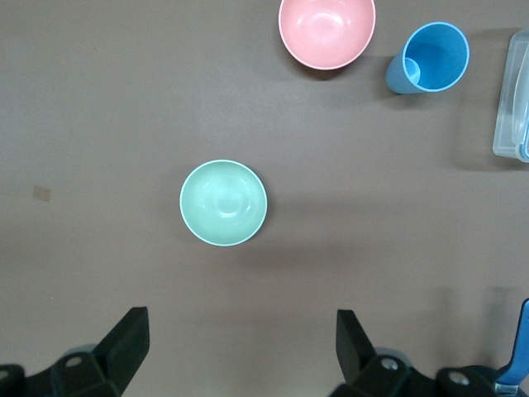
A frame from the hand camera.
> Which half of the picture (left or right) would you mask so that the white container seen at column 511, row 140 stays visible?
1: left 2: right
1
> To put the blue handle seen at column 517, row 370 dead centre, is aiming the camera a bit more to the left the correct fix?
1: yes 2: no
2
